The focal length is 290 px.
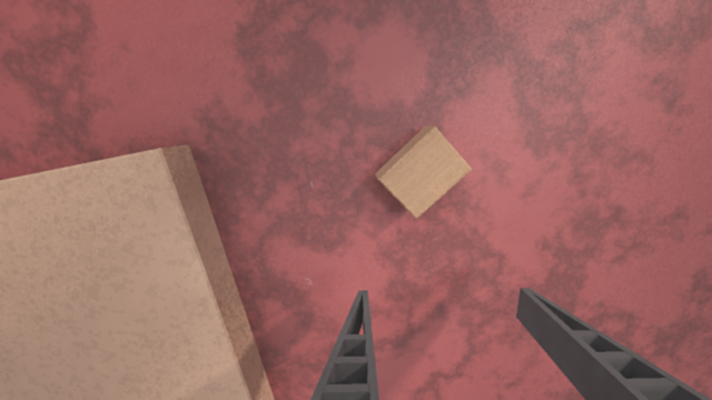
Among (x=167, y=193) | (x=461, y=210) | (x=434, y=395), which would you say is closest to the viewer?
(x=167, y=193)

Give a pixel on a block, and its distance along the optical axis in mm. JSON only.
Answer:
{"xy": [423, 170], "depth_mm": 118}

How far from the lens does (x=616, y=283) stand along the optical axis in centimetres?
15.2

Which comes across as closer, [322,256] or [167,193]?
[167,193]

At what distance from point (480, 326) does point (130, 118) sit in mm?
193

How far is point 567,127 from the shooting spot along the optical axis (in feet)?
0.429

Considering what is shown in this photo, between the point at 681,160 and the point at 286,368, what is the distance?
0.720 ft

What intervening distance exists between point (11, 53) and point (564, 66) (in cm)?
22.6

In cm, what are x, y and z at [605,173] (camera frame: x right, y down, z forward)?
(11.7, -1.2, 13.7)

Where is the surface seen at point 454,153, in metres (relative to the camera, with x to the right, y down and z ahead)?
(0.039, -0.018, 0.116)

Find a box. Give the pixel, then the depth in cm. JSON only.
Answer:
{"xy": [120, 287], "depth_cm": 12.1}

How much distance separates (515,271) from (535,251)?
0.54 inches

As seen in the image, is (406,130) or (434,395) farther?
(434,395)

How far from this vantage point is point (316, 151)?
13.0 cm

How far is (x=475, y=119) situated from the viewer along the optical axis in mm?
129

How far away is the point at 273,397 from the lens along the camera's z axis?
0.162m

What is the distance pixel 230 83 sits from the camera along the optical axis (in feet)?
0.401

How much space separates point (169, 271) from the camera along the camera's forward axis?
0.120 m

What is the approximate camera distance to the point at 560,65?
12.4 centimetres
